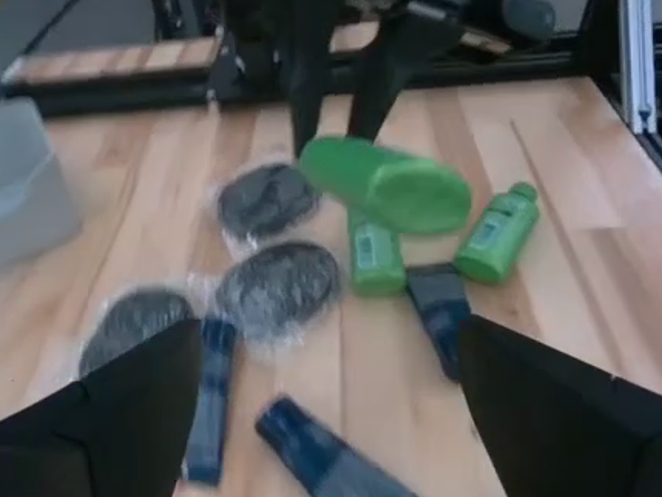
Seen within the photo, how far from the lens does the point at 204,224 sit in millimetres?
442

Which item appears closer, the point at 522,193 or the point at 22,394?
the point at 22,394

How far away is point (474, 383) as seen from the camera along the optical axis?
101 mm

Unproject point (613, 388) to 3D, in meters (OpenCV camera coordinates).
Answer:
(0.041, 0.020, 0.076)

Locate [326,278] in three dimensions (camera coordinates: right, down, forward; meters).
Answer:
(-0.004, 0.023, 0.379)

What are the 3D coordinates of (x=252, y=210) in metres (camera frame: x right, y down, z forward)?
(-0.070, -0.033, 0.437)

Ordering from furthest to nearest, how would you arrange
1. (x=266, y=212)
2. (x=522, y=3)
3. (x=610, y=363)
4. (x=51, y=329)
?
(x=266, y=212), (x=51, y=329), (x=610, y=363), (x=522, y=3)

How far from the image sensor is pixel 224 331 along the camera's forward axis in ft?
1.091

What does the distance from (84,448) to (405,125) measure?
508mm

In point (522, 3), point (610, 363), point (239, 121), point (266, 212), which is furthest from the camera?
point (239, 121)

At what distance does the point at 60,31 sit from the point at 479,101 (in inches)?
130.05

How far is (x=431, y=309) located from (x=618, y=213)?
0.195 m

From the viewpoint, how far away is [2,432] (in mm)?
56

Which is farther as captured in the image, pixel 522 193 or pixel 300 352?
pixel 522 193

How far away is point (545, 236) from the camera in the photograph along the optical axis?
1.336ft

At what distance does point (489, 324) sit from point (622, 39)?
1.714 ft

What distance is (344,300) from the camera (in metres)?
0.374

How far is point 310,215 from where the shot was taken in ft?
1.445

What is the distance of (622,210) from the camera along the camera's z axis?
1.382 ft

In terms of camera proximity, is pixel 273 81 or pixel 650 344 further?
pixel 273 81

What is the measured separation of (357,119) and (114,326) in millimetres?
239

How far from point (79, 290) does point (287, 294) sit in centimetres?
17.7

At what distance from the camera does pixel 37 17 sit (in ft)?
10.606
